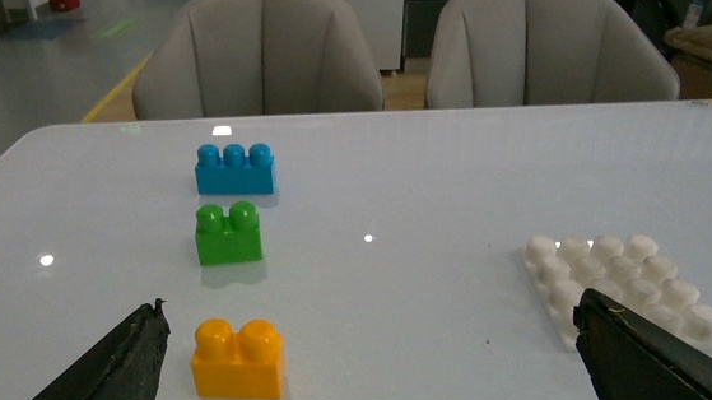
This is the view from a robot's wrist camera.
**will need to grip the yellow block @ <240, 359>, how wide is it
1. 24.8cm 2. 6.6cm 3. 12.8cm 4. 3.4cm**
2

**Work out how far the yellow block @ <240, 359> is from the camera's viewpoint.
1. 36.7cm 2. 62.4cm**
1

